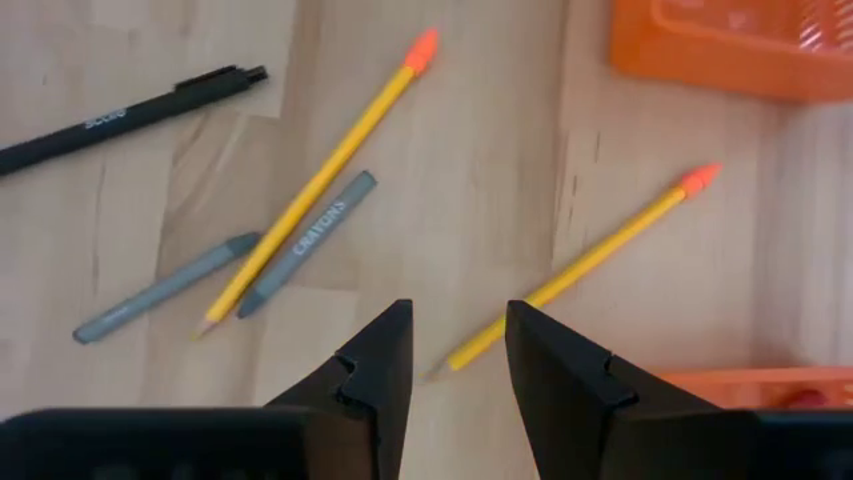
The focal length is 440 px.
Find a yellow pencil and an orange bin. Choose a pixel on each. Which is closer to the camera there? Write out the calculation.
Yellow pencil: at (421, 52), depth ≈ 21.1 cm
Orange bin: at (760, 47), depth ≈ 17.6 cm
Comparison: 17.6 < 21.1
Answer: orange bin
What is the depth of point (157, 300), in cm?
19.1
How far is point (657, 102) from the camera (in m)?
0.228
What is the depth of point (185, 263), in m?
0.197
